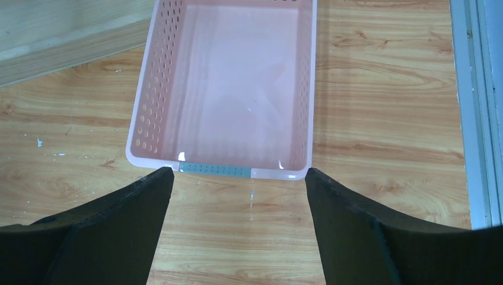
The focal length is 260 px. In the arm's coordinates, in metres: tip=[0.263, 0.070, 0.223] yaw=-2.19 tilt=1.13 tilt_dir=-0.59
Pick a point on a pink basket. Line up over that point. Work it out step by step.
Pink basket: pixel (224, 109)
Where the gripper would land: (252, 194)
Error right in the picture ≈ -0.042 m
Error up in the picture ≈ 0.123 m
Picture right, in the arm's axes = (cos(yaw), sin(yaw)) = (cos(-2.19), sin(-2.19)) = (-0.580, -0.814)
Picture up, in the arm's axes = (-sin(yaw), cos(yaw)) = (0.814, -0.580)
Move = error right * picture right + error up * picture up = -0.042 * (-0.580, -0.814) + 0.123 * (0.814, -0.580) = (0.124, -0.037) m
Goal = tip + move = (0.263, 0.070) + (0.124, -0.037) = (0.387, 0.033) m
Distance to move = sqrt(0.124^2 + (-0.037)^2) = 0.129 m
Lined up before the move (within 0.02 m)? 0.129 >= 0.02, so no
